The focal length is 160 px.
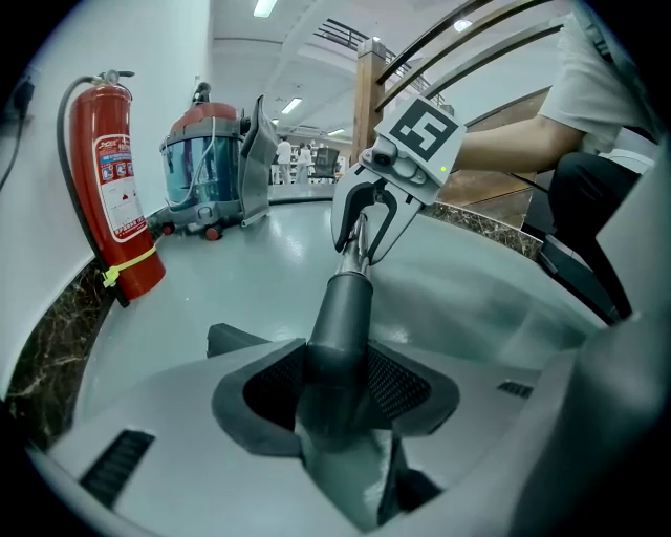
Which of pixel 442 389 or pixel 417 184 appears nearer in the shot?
pixel 442 389

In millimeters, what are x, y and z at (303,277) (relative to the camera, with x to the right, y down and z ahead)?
(-60, 23, 295)

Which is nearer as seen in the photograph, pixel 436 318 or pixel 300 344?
pixel 300 344

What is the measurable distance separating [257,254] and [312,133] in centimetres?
638.2

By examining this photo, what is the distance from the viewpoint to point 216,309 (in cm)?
20.7

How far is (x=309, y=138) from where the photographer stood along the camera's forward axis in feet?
15.662

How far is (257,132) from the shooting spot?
13.38 inches

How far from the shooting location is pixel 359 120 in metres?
0.910

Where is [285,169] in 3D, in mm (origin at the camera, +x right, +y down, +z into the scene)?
(-1550, -3003, 4403)

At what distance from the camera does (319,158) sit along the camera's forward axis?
9.369ft

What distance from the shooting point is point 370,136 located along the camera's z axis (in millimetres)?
936

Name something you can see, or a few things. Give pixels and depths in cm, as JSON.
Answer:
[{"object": "canister vacuum", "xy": [210, 168], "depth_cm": 37.9}]

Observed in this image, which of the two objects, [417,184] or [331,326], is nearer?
[331,326]

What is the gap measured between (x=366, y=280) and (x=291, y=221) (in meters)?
0.546

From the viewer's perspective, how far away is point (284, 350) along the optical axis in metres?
0.074

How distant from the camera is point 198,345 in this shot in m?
0.152

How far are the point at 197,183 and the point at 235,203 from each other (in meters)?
0.149

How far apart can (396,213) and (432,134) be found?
0.305 ft
